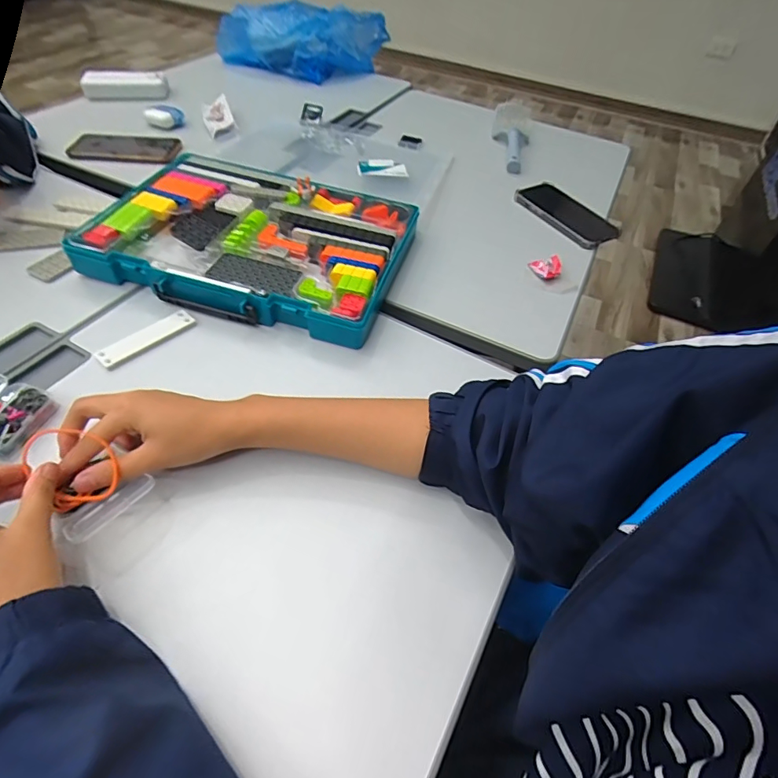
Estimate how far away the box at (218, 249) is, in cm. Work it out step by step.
Edge pixels: (66, 235), (378, 314)
Real span ≈ 40.6 cm
Span in the image = √((378 - 66)² + (314 - 235)²) = 322 px
Focal length ≈ 460 px
Distance from the camera = focal length · real span / span in the image = 460 · 40.6 / 322 = 58.0 cm
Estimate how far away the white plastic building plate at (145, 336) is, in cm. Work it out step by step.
Edge pixels: (99, 363), (191, 315)
Real span ≈ 10.8 cm
Span in the image = √((191 - 99)² + (363 - 315)²) = 104 px
Distance from the camera = focal length · real span / span in the image = 460 · 10.8 / 104 = 47.8 cm
